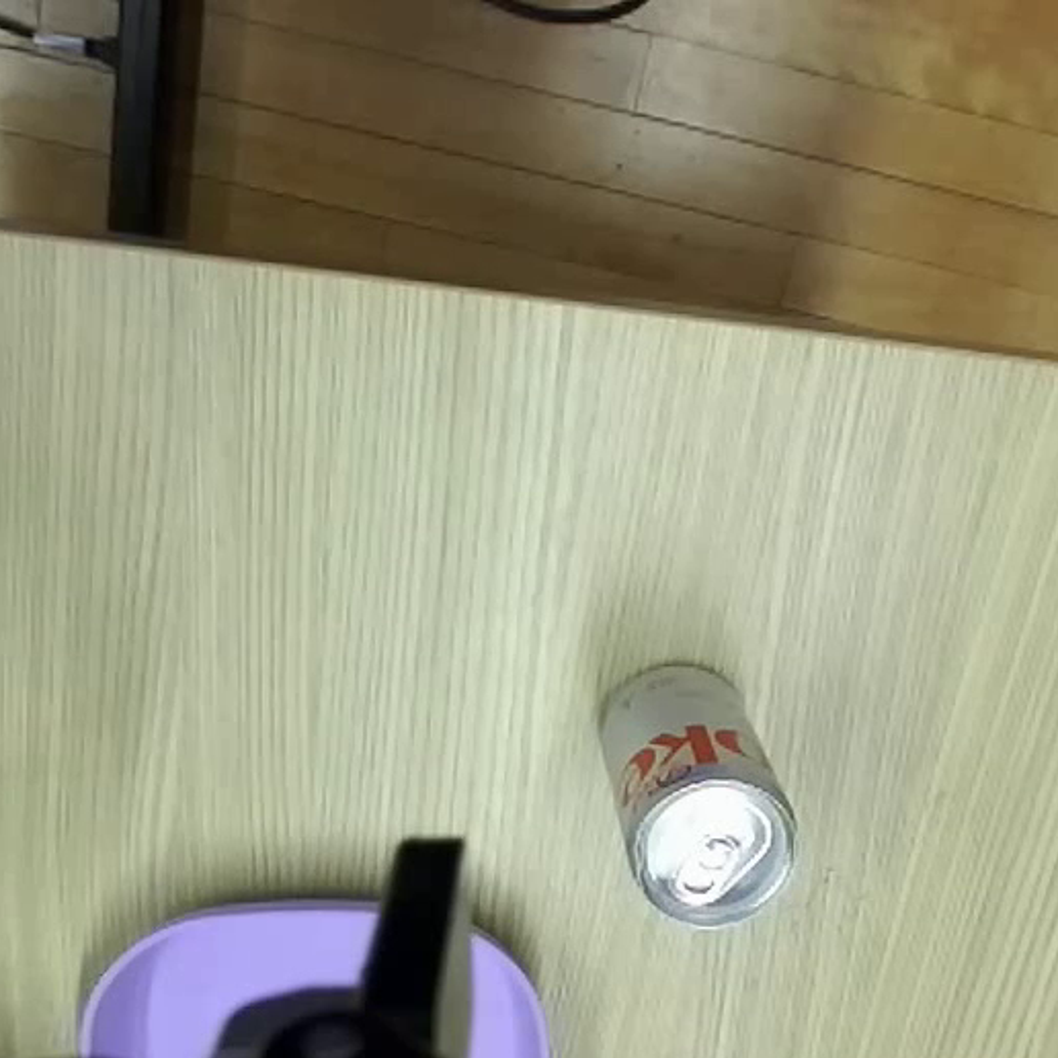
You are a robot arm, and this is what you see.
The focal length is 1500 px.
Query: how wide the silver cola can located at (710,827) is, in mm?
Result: roughly 52 mm
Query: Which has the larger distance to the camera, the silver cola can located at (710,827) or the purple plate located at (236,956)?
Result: the purple plate
